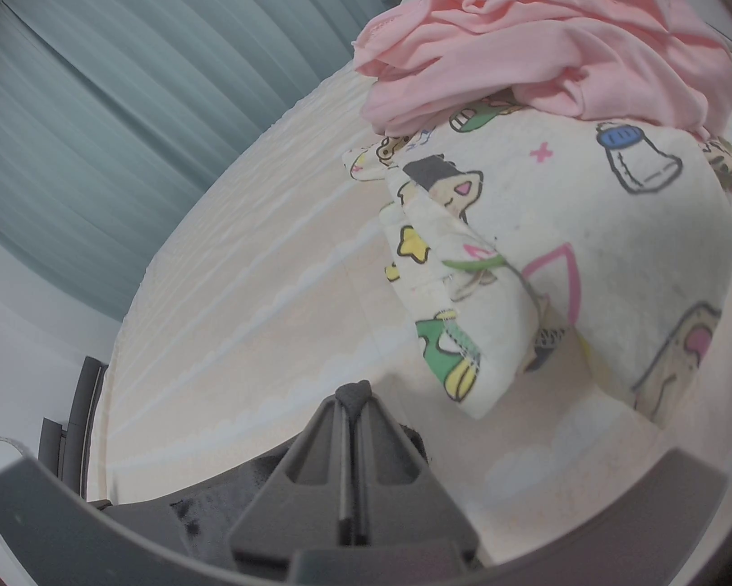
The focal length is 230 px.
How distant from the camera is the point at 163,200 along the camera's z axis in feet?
3.392

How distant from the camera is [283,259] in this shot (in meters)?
0.204

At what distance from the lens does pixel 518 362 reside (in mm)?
70

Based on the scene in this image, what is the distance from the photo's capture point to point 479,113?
0.283ft

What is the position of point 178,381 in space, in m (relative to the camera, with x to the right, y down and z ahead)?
(-0.215, 0.108, 0.215)

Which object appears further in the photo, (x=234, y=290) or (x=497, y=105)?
(x=234, y=290)

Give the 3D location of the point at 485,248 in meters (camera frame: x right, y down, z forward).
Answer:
(0.040, -0.014, 0.073)

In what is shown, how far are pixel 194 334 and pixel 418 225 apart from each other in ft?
0.926

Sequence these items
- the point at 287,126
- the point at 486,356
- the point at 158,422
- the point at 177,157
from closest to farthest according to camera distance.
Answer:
1. the point at 486,356
2. the point at 158,422
3. the point at 287,126
4. the point at 177,157

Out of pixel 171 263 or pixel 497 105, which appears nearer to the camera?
pixel 497 105

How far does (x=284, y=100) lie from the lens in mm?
925

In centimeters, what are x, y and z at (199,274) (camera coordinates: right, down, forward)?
(-27.6, -2.7, 33.0)

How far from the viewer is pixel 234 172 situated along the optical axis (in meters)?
0.642

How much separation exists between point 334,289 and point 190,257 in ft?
1.497

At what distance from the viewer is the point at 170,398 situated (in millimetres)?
210

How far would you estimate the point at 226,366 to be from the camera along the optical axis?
178 millimetres

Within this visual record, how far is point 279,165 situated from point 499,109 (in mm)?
384

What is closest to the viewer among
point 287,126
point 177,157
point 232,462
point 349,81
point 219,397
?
point 232,462

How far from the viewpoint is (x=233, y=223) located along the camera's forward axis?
345mm

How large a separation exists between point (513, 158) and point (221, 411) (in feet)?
0.778

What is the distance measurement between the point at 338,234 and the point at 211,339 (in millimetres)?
171

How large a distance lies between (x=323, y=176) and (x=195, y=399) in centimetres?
27.2

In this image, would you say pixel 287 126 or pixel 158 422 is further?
pixel 287 126
